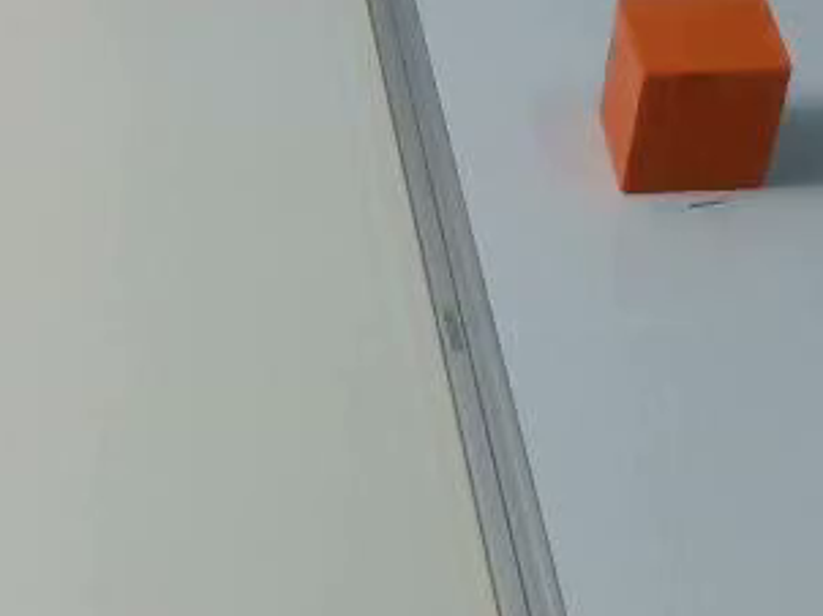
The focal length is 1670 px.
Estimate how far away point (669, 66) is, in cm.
55.9
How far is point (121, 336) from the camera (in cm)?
57.1
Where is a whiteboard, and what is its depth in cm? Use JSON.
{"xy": [772, 385], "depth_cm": 53.7}
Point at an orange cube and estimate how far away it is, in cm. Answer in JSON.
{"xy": [699, 66], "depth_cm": 55.9}
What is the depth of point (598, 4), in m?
0.681
